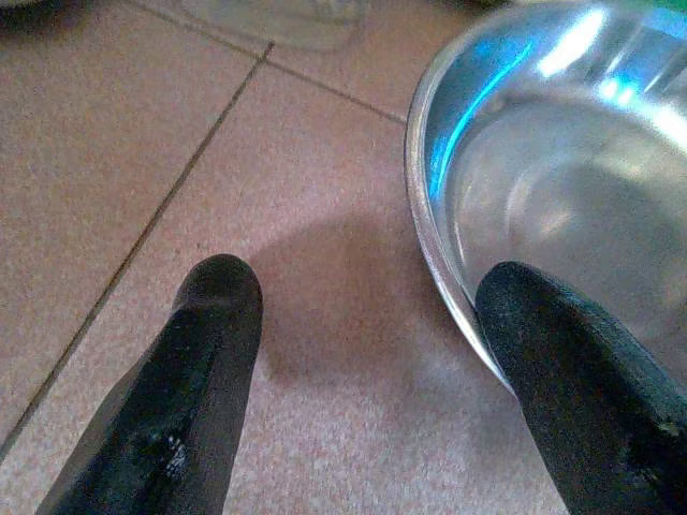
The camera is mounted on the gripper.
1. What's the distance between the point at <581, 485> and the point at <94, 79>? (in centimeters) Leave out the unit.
16.5
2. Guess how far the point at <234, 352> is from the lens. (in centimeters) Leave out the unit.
7.6
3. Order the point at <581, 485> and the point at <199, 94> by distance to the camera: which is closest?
point at <581, 485>
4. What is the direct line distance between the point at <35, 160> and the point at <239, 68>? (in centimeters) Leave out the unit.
7.5
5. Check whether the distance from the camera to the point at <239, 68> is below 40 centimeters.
Yes.
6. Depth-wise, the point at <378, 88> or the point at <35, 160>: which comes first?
point at <35, 160>
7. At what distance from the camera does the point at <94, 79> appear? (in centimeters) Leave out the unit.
13.7
